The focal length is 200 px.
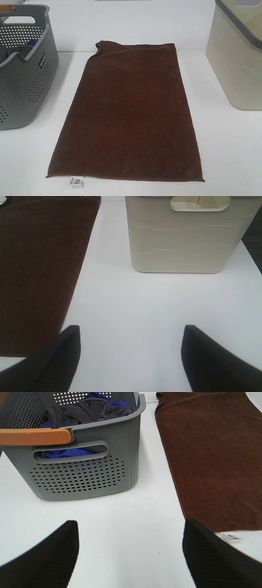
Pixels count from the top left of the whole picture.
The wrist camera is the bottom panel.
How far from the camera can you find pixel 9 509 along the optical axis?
1.409ft

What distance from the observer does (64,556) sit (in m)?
0.097

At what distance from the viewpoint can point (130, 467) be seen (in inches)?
15.46

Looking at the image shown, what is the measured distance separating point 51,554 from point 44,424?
0.498 meters

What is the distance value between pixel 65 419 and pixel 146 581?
382 millimetres

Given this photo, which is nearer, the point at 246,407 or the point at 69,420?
the point at 69,420

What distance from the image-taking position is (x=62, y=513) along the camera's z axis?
42.0 cm

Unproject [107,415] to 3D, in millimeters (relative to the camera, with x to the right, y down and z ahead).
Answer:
(-55, -163, 503)

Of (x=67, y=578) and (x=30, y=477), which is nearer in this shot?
(x=67, y=578)

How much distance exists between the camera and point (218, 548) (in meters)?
0.084

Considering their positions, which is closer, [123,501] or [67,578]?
[67,578]

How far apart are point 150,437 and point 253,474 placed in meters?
0.274

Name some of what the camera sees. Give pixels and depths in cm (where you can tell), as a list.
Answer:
- bluish cloth (99, 395)
- towel (212, 457): 51.3 cm
- orange handle (34, 435): 28.5 cm

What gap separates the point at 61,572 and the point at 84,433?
0.236m

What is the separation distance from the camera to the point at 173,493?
1.462 ft

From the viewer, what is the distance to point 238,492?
44.1cm

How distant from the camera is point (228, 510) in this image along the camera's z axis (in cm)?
41.1

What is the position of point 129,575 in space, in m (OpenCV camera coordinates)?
(0.000, 0.157, 0.338)
